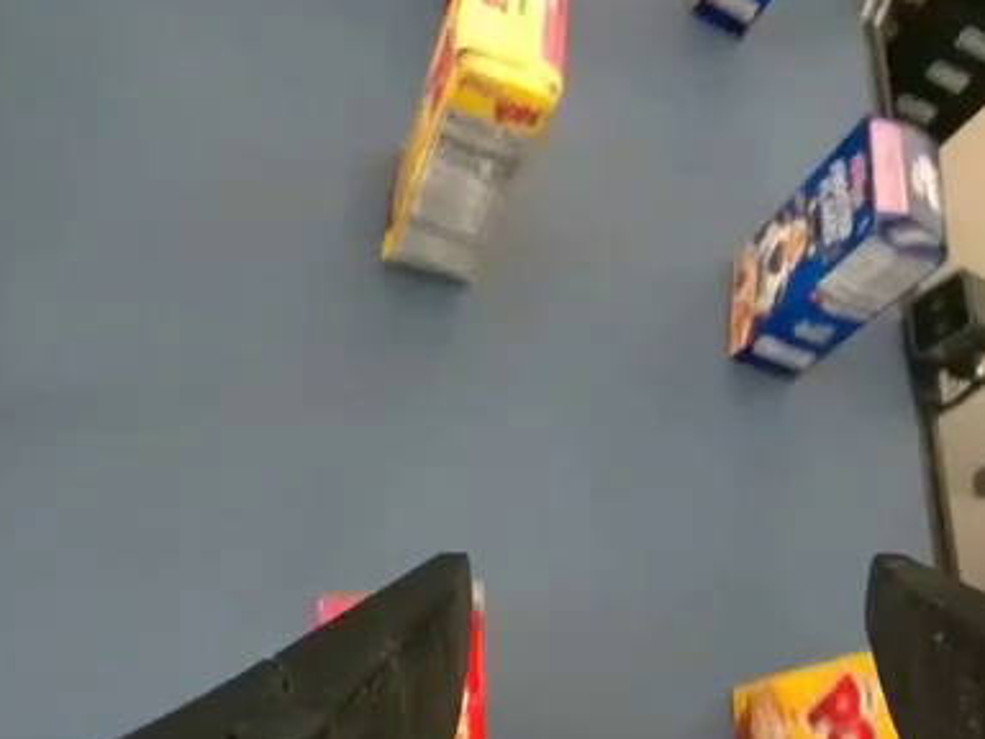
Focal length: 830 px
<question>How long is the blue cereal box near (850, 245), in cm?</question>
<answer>13.5cm.</answer>
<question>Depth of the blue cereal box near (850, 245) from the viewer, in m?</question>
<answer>0.365m.</answer>
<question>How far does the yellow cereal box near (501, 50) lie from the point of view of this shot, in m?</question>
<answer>0.289m.</answer>
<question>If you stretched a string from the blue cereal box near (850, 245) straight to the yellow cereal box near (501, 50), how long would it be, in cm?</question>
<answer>17.1cm.</answer>
